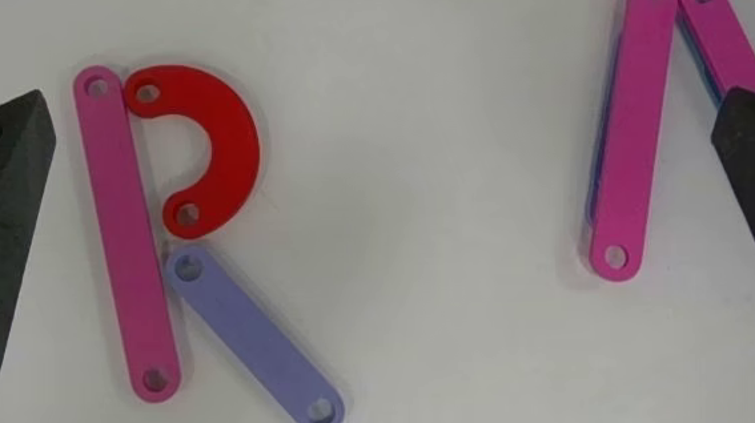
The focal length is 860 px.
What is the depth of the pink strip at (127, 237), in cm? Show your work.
Real size ≈ 13.1 cm
Opposite edges: (94, 67), (159, 401)
Size in pixels = √((159 - 94)² + (401 - 67)²) = 340 px
Depth = focal length · real size / size in pixels = 860 · 13.1 / 340 = 33.1 cm
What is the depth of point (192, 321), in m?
0.322
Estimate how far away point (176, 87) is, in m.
0.342
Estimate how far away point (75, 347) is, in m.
0.317
